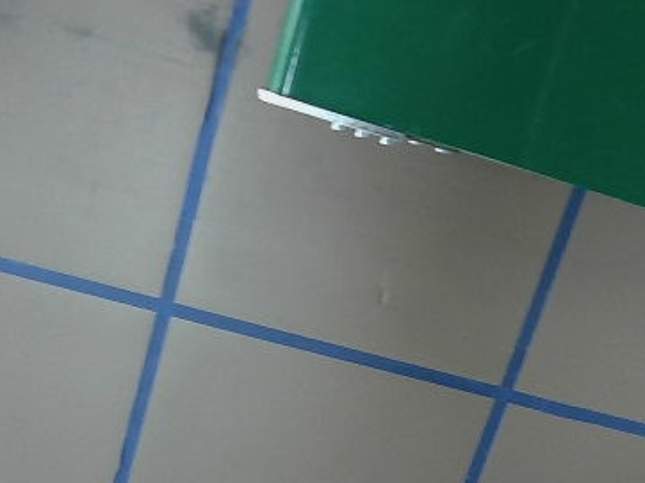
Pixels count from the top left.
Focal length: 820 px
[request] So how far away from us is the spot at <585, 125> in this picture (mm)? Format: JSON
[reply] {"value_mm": 450}
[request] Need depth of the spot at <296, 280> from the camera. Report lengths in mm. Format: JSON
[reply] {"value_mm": 547}
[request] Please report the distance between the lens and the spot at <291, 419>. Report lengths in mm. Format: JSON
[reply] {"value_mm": 575}
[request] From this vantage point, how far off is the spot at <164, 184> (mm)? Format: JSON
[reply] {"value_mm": 527}
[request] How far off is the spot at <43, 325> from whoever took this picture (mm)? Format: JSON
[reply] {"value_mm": 551}
